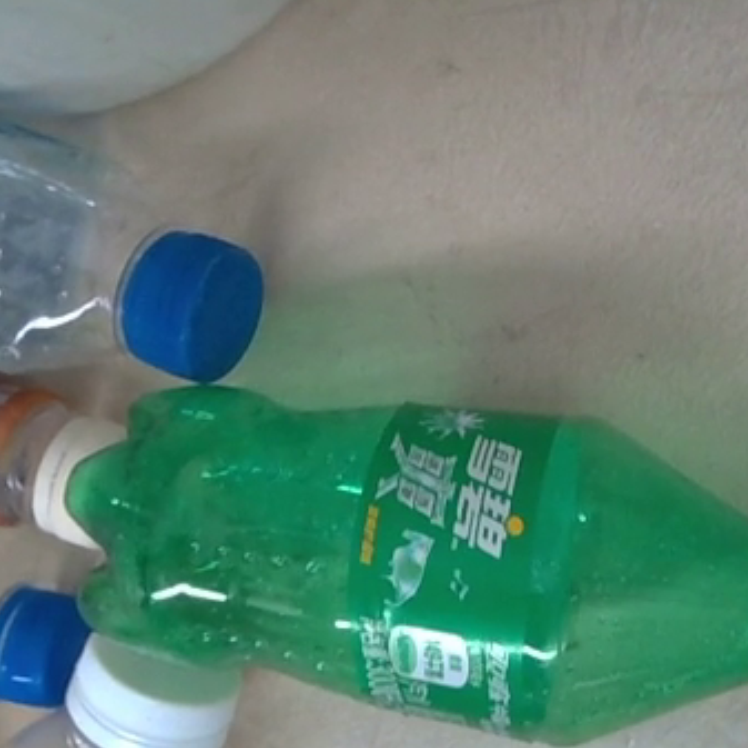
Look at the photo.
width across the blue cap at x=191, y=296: 31 mm
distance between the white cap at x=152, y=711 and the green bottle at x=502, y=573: 97 mm
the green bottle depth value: 143 mm
